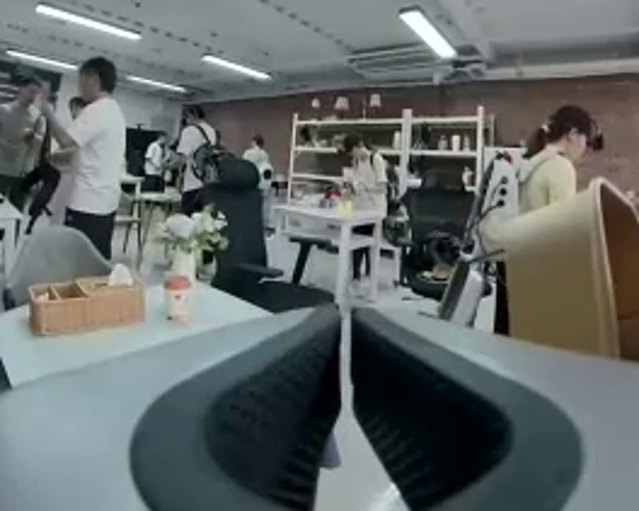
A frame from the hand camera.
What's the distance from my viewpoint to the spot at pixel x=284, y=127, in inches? Around 224.9 inches.
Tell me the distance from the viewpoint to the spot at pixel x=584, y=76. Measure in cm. 342.8 centimeters.
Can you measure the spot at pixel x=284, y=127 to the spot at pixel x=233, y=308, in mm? Estimated: 5000 millimeters.
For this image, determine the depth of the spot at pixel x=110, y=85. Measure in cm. Roughly 199.5 centimeters from the viewpoint.
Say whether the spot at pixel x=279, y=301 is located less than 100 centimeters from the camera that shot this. no
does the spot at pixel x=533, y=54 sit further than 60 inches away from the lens yes
